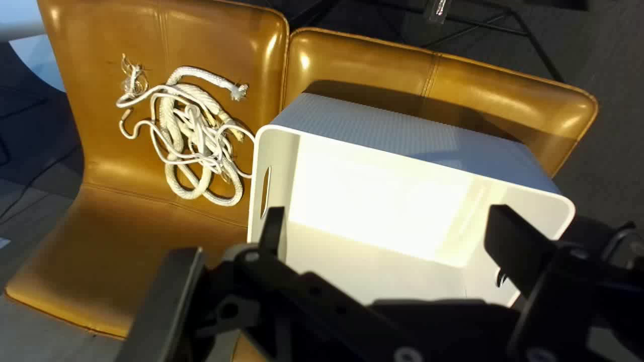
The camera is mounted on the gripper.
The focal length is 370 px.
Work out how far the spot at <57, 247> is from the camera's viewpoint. 27.3 inches
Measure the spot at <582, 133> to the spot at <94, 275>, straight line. 32.5 inches
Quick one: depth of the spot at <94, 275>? 26.3 inches
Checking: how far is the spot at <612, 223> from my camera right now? 53.7 inches
